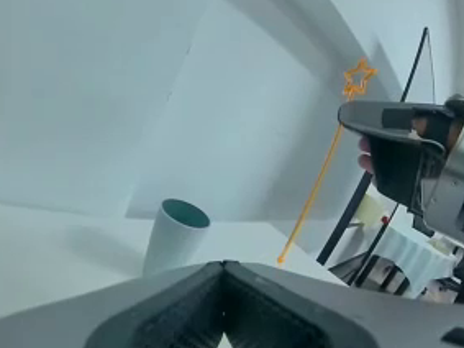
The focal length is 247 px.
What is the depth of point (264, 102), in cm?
80.3
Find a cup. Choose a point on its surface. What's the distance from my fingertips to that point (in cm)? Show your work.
Where the fingertips would meet: pixel (230, 261), depth: about 11.0 cm
Cup: pixel (176, 233), depth: about 31.4 cm
Ahead = object depth - fingertip depth = 31.4 - 11.0 = 20.4 cm
Right of the fingertips: about -5.7 cm
Down from the fingertips: about 6.1 cm
Total distance = sqrt(ahead^2 + right^2 + down^2) = sqrt(20.4^2 + (-5.7)^2 + 6.1^2) = 22.0 cm
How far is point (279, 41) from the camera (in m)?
0.74
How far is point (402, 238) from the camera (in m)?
1.72
